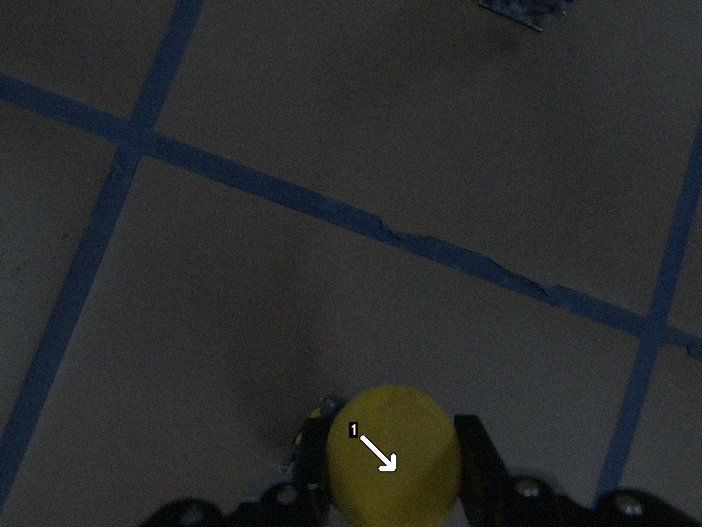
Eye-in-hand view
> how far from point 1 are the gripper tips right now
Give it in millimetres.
25
